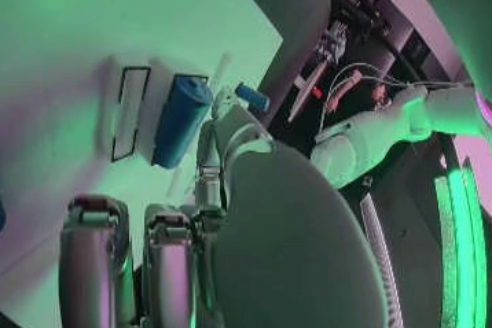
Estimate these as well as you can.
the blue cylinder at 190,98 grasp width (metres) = 0.027
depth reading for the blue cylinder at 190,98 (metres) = 0.113
